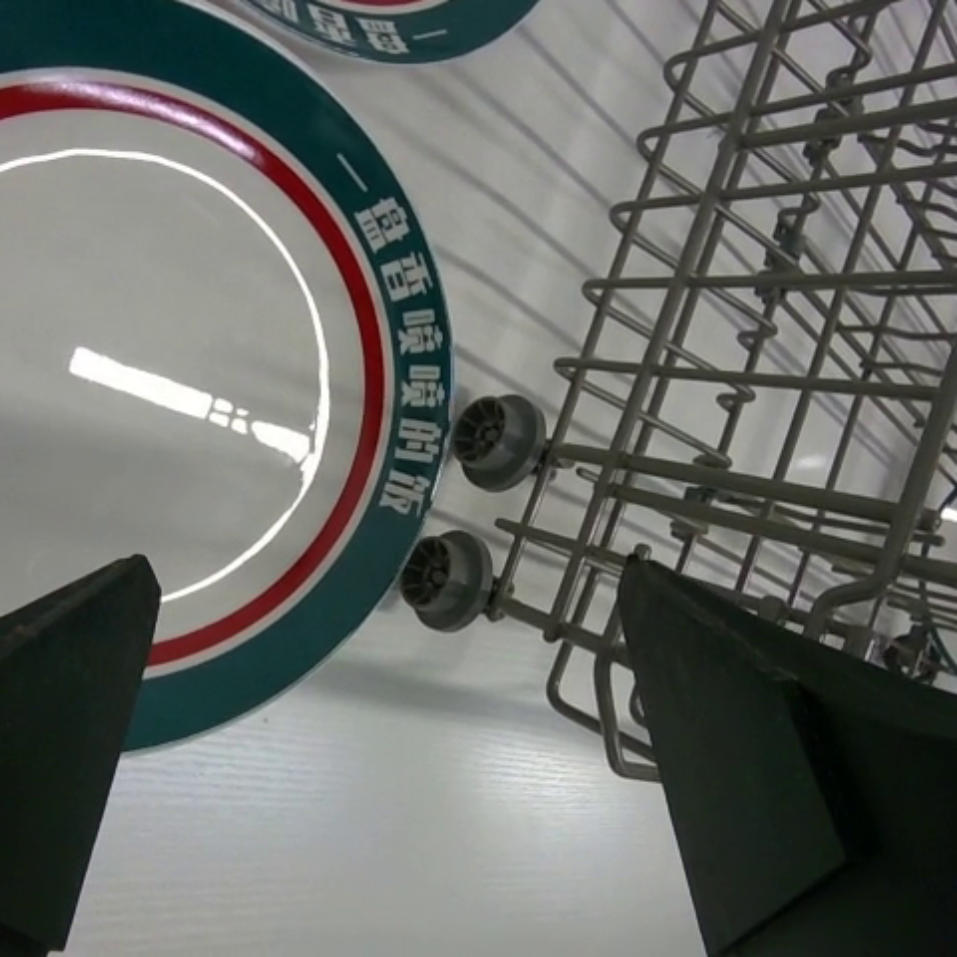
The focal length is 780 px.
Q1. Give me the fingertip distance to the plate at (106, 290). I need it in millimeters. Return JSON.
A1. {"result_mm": 118}

